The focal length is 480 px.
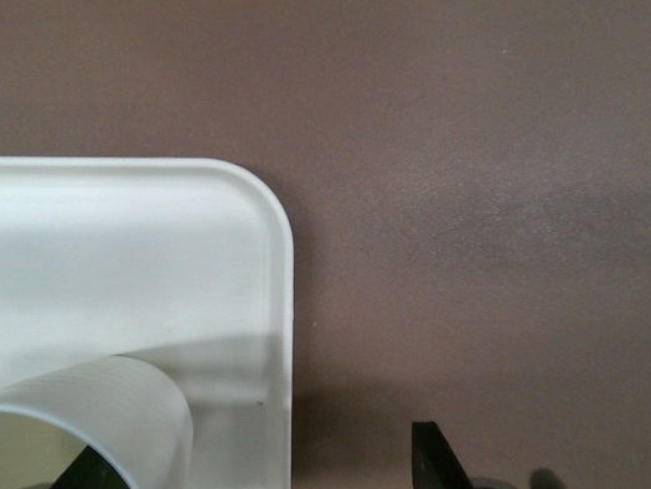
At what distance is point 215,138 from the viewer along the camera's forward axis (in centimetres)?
18.6

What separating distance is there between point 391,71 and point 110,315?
0.476 ft

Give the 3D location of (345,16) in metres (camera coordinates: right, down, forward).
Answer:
(0.008, -0.088, 0.188)

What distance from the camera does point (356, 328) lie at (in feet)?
0.624

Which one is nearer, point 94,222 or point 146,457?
point 146,457

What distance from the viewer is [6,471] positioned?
0.534 feet

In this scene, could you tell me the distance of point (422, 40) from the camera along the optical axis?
19.0 cm

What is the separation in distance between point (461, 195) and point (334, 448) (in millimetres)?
113

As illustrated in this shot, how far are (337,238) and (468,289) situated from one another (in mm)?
56

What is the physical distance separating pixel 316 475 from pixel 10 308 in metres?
0.138

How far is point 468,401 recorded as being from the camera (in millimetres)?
193

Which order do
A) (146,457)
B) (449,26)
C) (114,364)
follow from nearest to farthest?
(146,457) < (114,364) < (449,26)

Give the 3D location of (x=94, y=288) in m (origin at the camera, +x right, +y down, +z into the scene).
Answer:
(-0.090, 0.017, 0.182)

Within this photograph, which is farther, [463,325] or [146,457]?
[463,325]

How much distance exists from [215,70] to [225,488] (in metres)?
0.164

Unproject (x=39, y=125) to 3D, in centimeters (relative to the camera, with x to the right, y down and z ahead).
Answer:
(-11.2, -4.6, 18.1)

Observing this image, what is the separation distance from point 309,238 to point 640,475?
6.52 inches

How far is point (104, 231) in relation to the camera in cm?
18.1

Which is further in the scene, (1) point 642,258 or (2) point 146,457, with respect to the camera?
(1) point 642,258

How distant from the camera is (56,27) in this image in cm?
18.1

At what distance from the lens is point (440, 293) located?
192 mm

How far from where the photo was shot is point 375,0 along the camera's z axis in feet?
0.620

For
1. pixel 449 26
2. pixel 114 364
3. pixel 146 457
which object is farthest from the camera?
pixel 449 26
